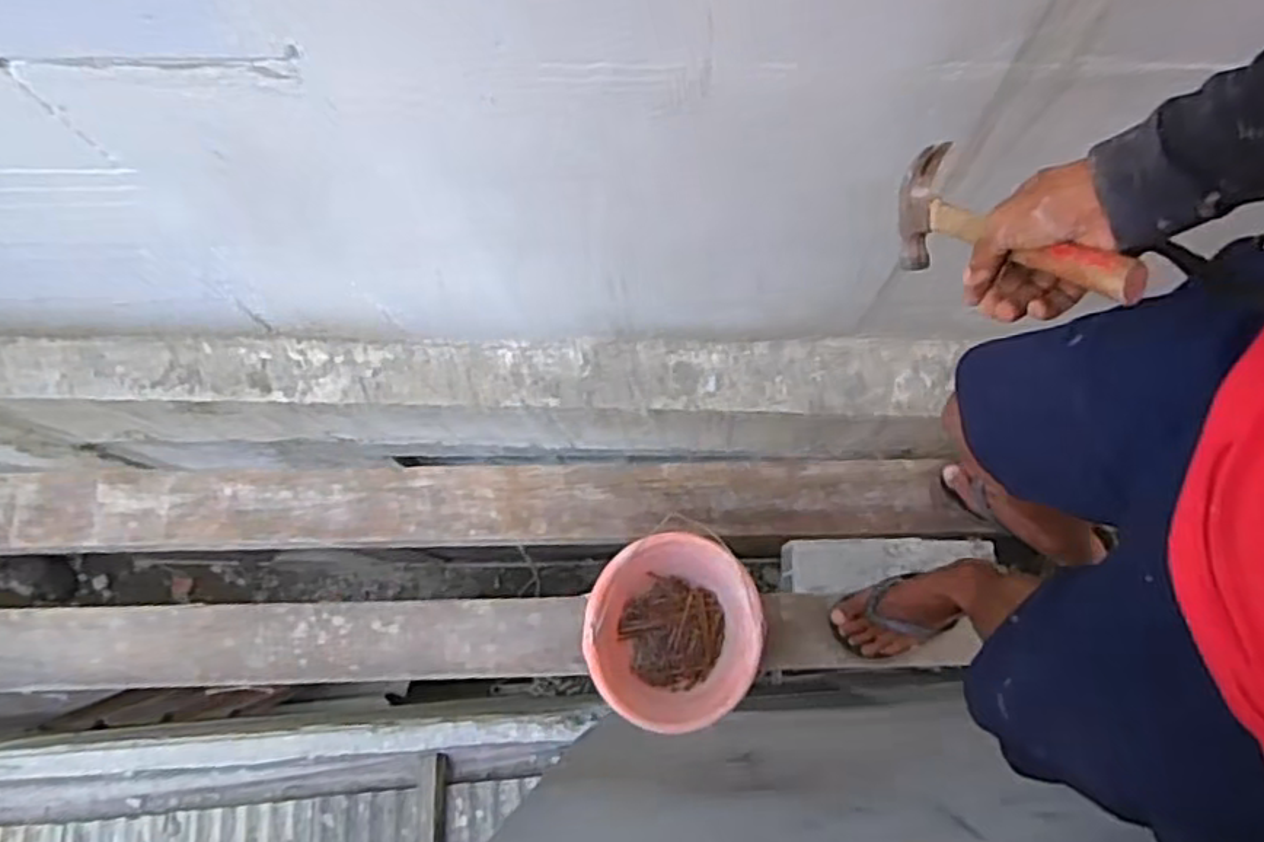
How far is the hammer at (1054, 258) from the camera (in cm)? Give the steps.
Opposite edges: (898, 233), (1148, 271)
Actual span across the line of sight ≈ 17.8 cm
Apparent span = √((1148 - 898)² + (271 - 233)²) = 253 px
Focal length ≈ 880 px
Distance = focal length · actual span / apparent span = 880 · 17.8 / 253 = 61.9 cm
